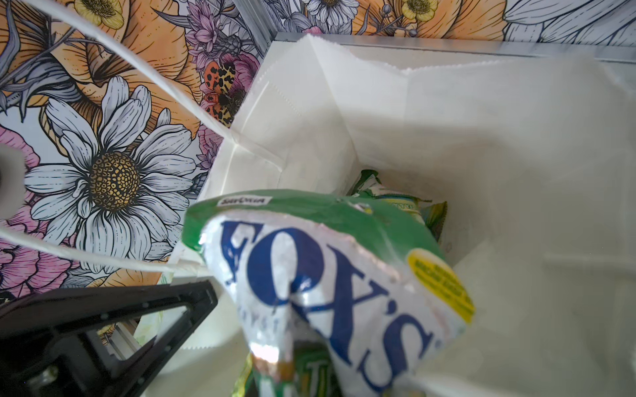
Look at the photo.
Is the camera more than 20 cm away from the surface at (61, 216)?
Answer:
Yes.
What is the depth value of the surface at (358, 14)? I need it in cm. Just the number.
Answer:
43.2
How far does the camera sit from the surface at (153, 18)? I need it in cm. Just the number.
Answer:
38.1
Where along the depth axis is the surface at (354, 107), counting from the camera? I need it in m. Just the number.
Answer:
0.159
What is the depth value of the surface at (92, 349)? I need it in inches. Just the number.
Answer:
4.0
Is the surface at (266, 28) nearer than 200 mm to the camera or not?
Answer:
No.
